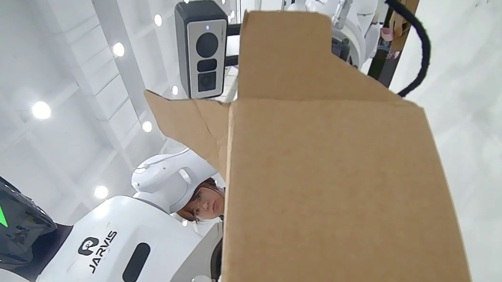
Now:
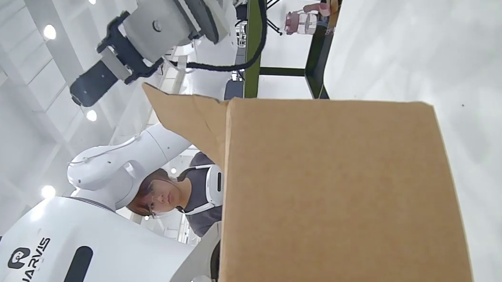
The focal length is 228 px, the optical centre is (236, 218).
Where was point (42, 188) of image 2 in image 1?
[96, 188]
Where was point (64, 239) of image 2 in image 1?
[128, 234]
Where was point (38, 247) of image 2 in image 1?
[106, 239]
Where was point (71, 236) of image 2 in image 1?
[134, 232]
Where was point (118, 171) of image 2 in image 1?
[172, 176]
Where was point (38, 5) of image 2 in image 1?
[111, 25]
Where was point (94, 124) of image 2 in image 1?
[148, 134]
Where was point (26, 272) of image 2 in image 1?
[93, 259]
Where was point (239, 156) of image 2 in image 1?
moved
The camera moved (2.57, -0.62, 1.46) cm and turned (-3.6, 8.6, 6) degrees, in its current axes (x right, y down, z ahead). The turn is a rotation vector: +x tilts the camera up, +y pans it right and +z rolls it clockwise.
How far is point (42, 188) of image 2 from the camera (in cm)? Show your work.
In image 1: (96, 188)
Lens distortion: too large to triangulate
Estimated depth ≈ 398.6 cm
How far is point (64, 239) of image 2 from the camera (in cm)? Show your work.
In image 1: (128, 234)
Lens distortion: too large to triangulate
Estimated depth ≈ 32.8 cm
